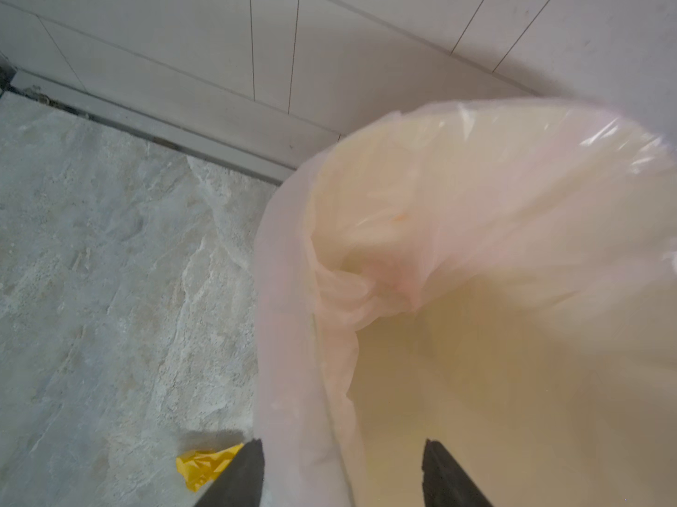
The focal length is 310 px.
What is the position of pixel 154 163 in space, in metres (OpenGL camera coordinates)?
(-0.215, 0.097, -0.378)

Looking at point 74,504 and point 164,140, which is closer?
point 74,504

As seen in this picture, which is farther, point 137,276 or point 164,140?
point 164,140

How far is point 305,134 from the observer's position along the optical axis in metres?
0.378

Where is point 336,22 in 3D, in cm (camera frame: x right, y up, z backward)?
(-0.2, 17.1, -26.4)

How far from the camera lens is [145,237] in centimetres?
35.2

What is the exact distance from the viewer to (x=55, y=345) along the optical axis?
304 mm

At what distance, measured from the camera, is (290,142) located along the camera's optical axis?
39.5 cm

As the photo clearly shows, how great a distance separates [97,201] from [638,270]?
1.638 feet

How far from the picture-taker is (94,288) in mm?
326

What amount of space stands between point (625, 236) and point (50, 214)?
52.1 centimetres

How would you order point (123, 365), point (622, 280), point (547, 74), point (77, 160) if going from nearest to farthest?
point (622, 280) → point (547, 74) → point (123, 365) → point (77, 160)

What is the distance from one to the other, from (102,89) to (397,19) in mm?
346

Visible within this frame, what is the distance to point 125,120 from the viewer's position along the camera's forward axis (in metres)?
0.392

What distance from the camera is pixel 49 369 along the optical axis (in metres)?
0.297

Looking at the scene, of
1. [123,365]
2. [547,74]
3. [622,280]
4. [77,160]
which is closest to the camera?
[622,280]

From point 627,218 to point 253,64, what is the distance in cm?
33.0

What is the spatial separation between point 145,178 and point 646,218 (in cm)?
46.0

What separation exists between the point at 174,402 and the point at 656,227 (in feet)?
1.386

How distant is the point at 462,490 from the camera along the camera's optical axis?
0.068 meters

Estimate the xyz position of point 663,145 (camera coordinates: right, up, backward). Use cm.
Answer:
(18.9, 5.8, -18.3)

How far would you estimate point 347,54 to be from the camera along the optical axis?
287mm

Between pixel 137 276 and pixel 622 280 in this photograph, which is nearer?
pixel 622 280
